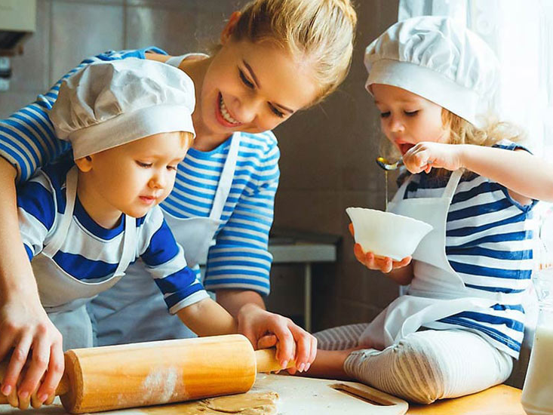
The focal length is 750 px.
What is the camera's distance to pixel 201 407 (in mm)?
941

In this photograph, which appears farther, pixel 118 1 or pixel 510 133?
pixel 118 1

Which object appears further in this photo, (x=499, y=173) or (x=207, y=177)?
(x=207, y=177)

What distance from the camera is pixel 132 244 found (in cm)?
115

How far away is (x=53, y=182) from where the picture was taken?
3.56 feet

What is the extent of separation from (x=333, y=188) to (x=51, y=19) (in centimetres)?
107

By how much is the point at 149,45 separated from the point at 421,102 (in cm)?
145

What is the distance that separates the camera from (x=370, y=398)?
1.03m

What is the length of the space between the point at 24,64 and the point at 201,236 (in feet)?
4.27

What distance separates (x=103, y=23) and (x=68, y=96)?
1.53m

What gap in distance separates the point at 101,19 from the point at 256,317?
1.63 meters

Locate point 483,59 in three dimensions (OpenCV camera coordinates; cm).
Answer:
(35, -25, 127)

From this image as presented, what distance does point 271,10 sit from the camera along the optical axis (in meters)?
1.18

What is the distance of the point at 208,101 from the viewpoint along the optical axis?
1.20 meters

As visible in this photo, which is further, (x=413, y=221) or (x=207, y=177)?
(x=207, y=177)

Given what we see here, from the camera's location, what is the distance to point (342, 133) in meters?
2.09

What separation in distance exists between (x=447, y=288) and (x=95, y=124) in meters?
0.64

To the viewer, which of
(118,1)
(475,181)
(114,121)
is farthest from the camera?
(118,1)

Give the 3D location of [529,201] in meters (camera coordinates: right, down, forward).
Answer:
(0.41, -0.01, 1.23)

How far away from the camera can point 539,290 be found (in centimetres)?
97

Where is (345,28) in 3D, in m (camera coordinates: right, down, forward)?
(0.11, -0.29, 1.22)

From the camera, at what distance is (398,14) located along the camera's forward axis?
66.7 inches

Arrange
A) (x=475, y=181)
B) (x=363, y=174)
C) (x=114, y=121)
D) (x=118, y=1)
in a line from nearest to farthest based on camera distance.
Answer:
(x=114, y=121), (x=475, y=181), (x=363, y=174), (x=118, y=1)
